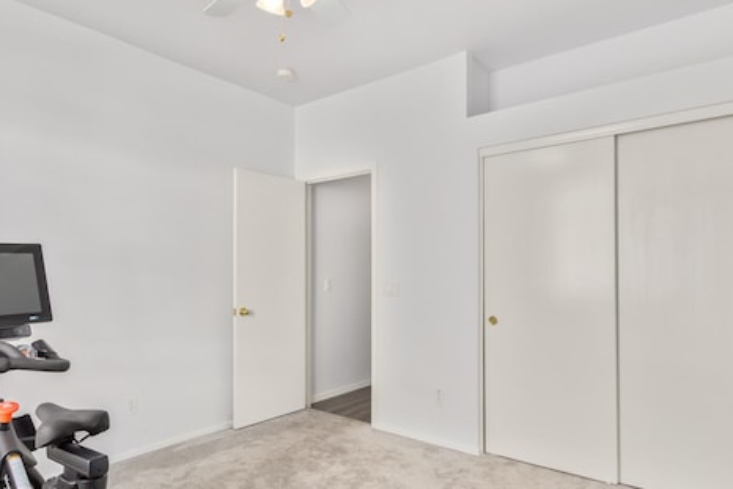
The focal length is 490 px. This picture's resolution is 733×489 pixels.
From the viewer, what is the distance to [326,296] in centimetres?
463

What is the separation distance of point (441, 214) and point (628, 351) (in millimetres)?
1422

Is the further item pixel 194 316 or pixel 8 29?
pixel 194 316

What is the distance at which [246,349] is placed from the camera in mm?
3666

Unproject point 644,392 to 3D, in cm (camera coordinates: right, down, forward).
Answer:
(153, 83, 280)

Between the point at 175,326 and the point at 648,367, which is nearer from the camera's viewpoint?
the point at 648,367

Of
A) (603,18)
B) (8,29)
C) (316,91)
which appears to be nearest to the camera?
(8,29)

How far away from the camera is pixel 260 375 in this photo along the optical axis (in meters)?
3.77

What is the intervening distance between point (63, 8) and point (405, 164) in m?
2.37

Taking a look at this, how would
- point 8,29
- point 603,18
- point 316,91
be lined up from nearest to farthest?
point 8,29
point 603,18
point 316,91

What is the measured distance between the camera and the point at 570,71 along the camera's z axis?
3.53 metres

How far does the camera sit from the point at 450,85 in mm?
3542

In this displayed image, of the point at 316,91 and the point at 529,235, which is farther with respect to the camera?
the point at 316,91

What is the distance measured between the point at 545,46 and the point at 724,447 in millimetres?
2587

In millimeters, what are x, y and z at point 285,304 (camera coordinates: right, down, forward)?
(-690, 508, 4030)

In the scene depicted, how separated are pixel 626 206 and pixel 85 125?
323 cm

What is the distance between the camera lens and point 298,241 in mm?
4193

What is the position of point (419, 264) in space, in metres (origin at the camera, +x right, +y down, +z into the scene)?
(0.37, 0.16, 3.61)

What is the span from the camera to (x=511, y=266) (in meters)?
3.25

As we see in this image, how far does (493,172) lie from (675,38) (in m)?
1.28

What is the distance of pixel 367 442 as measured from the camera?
3.41 metres

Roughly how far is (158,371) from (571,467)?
2712 millimetres

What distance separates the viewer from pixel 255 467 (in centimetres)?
289
